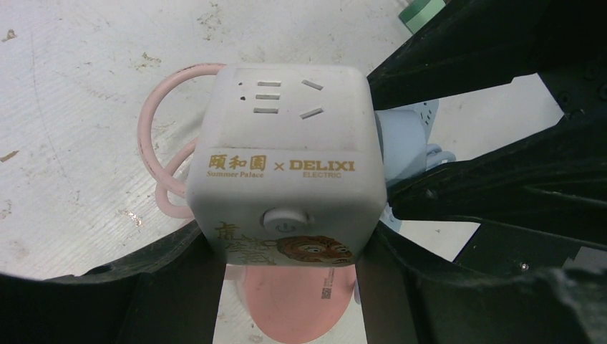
the white rounded plastic cube socket at x=287, y=166 breadth: 53 millimeters
